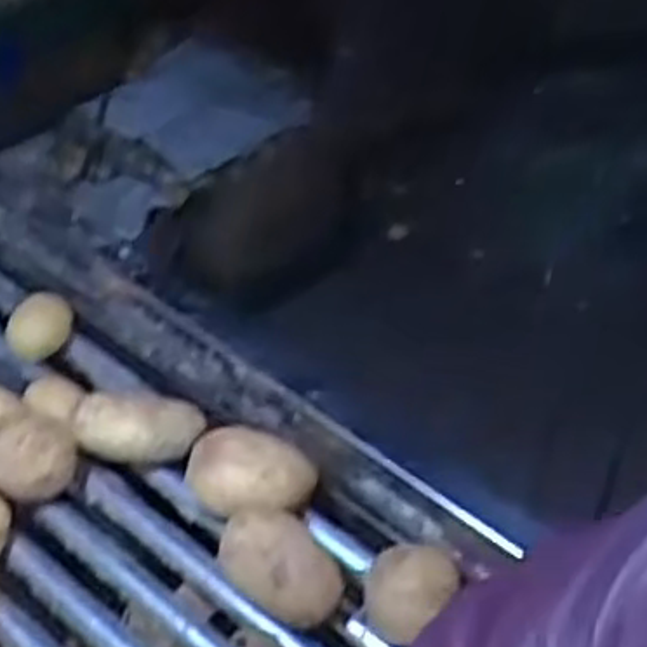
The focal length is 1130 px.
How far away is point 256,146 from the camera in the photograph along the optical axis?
1.764 m

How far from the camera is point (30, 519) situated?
0.606 metres

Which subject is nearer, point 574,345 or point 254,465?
point 254,465

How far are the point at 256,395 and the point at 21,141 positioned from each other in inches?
45.84

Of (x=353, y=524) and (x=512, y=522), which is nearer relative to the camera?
(x=512, y=522)

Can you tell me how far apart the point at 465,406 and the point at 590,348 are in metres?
0.226

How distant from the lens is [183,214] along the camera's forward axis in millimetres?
1695

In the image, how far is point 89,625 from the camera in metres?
0.566

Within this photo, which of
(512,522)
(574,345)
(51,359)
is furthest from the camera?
(574,345)

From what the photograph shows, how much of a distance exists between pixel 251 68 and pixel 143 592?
1427 millimetres

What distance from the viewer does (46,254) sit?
2.391ft

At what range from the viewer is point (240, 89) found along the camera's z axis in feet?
5.958

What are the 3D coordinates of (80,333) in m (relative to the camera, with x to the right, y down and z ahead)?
(-0.151, 0.006, 0.699)

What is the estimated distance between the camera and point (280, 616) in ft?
1.857

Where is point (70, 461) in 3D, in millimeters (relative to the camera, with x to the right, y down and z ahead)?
(-136, 74, 598)

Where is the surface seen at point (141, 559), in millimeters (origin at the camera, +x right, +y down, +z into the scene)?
(-97, 126, 592)

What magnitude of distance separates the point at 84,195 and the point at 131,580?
1093 millimetres

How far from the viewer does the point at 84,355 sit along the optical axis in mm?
695

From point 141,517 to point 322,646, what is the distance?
125mm

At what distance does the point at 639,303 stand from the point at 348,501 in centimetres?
126.6

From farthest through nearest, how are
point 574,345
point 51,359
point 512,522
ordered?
point 574,345, point 51,359, point 512,522

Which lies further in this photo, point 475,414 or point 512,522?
point 475,414

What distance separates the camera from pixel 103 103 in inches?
67.29
